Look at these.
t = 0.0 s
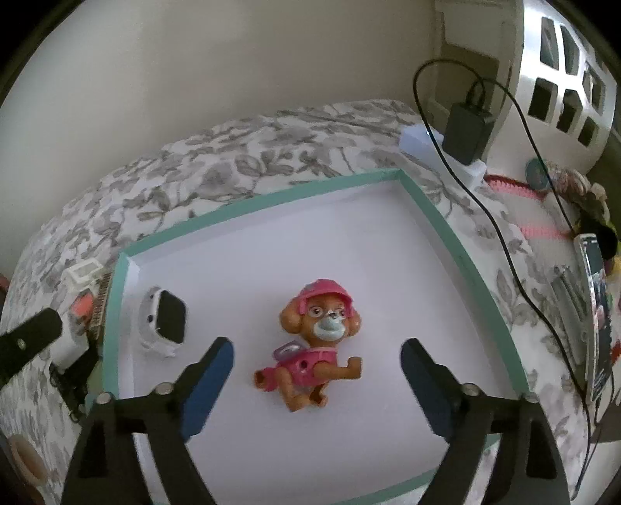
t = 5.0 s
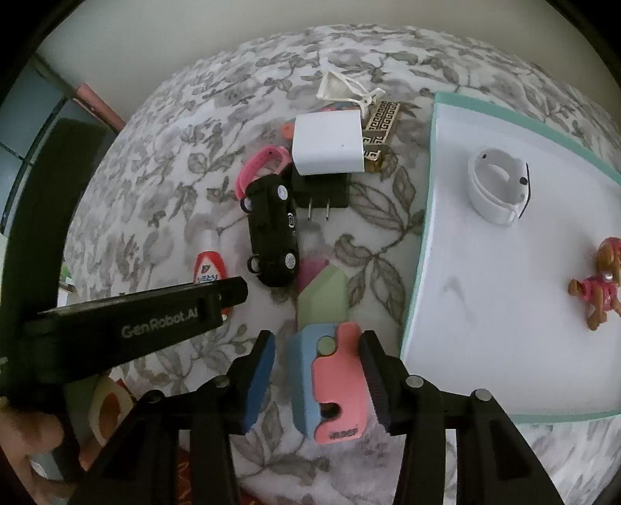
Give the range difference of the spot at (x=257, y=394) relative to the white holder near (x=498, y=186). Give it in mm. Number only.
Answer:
-53
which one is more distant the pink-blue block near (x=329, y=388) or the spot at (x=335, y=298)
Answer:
spot at (x=335, y=298)
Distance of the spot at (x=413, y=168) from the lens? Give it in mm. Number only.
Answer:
161
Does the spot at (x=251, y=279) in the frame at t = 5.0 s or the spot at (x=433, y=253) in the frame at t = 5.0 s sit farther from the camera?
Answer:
spot at (x=251, y=279) in the frame at t = 5.0 s
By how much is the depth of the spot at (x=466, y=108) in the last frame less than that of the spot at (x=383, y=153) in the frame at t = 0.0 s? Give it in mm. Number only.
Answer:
129
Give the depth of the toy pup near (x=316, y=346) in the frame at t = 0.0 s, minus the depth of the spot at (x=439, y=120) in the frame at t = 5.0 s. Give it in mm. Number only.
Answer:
-30
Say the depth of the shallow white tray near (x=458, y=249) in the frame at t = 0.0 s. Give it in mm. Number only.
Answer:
158
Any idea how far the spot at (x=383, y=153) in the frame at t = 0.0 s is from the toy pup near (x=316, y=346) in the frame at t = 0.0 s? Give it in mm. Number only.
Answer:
251
